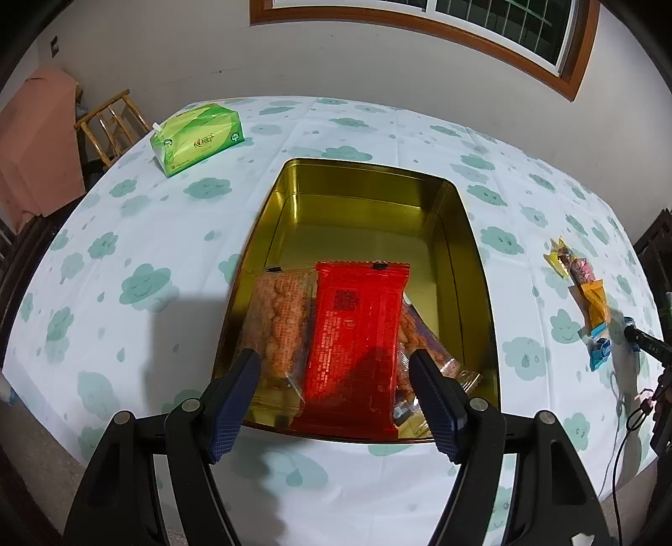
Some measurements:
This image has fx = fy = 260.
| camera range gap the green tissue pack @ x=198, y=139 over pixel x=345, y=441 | 17.2cm. |
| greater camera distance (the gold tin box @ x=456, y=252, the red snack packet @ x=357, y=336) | The gold tin box. |
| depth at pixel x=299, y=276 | 17.0cm. |
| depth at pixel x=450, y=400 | 7.4cm. |
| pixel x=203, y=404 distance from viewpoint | 7.0cm. |
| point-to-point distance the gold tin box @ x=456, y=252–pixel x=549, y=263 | 17.3cm. |
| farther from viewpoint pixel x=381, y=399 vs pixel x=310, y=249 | Pixel x=310, y=249. |
